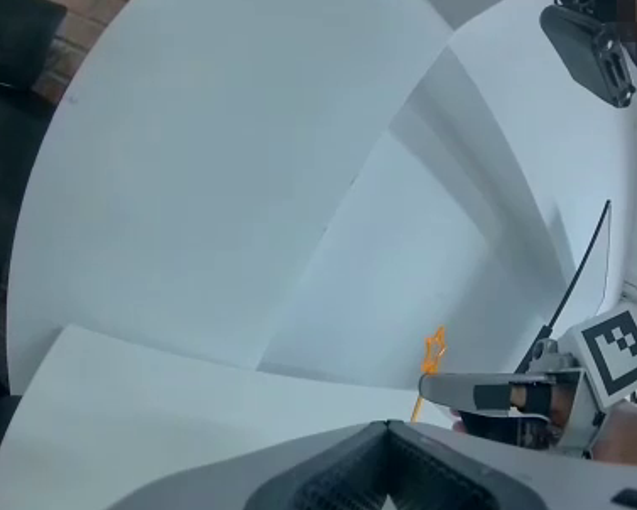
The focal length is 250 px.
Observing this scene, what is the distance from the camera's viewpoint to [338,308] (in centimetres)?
65.9

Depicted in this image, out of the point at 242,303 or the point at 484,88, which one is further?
the point at 484,88

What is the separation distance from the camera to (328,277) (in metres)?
0.625

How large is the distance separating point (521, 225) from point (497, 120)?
1.788ft

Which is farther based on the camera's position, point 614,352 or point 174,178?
point 174,178

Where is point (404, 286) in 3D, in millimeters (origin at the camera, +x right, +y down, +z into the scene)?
(254, 89, 722)

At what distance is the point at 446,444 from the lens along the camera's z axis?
0.212ft

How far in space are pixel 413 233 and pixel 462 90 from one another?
383mm

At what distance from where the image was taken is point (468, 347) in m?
0.975

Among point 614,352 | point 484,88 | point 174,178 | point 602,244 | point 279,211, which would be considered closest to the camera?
point 614,352

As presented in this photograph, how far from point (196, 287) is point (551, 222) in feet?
3.571

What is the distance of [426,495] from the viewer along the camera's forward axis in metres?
0.058

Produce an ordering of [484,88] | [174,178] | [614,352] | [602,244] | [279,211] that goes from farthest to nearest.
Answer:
[602,244]
[484,88]
[279,211]
[174,178]
[614,352]

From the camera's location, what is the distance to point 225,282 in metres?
0.370

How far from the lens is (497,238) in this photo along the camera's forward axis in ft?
2.734

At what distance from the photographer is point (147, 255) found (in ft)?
1.065

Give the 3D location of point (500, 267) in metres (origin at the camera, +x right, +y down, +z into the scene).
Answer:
(0.756, 0.029, 0.896)

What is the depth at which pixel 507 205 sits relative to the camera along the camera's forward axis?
2.504ft

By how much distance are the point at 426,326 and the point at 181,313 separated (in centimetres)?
75.7

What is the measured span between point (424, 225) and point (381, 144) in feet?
0.849

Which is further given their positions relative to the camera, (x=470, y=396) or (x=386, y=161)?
(x=386, y=161)

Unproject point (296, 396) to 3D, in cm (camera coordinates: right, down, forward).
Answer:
(-4.6, 24.0, 40.3)

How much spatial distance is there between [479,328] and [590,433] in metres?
1.050
